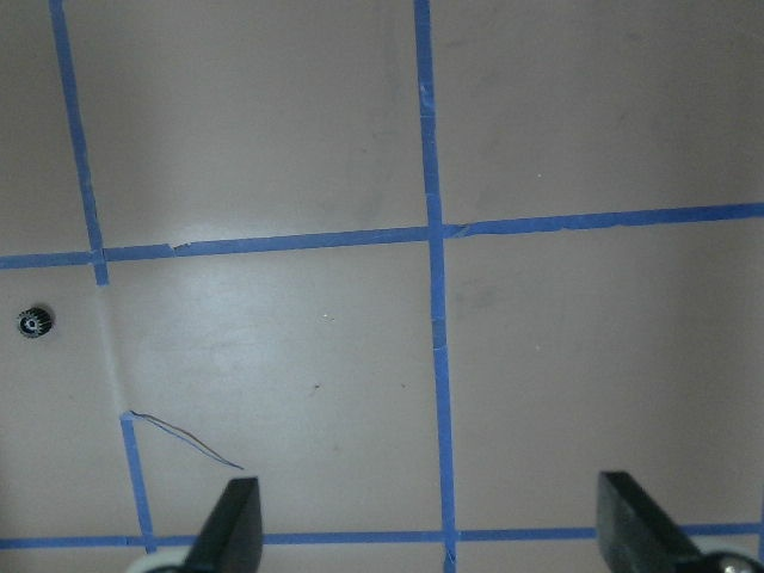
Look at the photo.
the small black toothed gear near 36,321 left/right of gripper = left
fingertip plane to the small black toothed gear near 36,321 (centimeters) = 25
